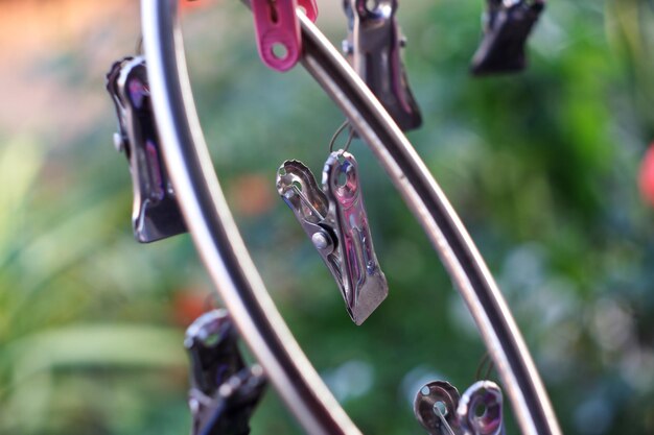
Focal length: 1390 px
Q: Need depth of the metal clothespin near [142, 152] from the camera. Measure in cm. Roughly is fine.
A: Looks like 42 centimetres.
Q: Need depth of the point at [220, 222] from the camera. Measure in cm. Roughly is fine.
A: Looks like 35 centimetres.
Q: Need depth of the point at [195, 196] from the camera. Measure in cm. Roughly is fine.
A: Looks like 36 centimetres.
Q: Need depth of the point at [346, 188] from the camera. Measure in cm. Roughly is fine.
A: Looks like 42 centimetres.
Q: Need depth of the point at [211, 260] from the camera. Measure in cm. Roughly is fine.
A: Looks like 35 centimetres.
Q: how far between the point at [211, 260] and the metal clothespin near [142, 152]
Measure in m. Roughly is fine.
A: I'd say 0.08 metres.
